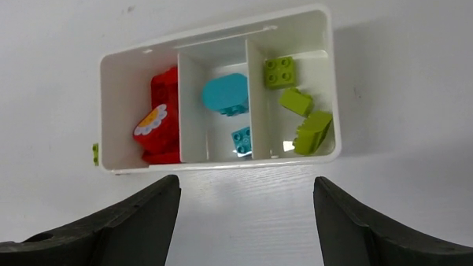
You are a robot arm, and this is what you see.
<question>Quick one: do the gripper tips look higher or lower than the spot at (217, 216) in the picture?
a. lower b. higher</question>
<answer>b</answer>
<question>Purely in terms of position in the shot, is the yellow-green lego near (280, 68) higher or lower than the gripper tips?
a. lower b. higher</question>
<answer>b</answer>
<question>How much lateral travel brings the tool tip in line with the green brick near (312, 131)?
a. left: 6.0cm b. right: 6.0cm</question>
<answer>b</answer>
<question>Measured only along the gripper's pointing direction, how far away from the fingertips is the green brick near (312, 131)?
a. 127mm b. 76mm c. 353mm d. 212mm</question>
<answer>a</answer>
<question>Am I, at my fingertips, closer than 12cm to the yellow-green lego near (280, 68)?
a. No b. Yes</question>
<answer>a</answer>
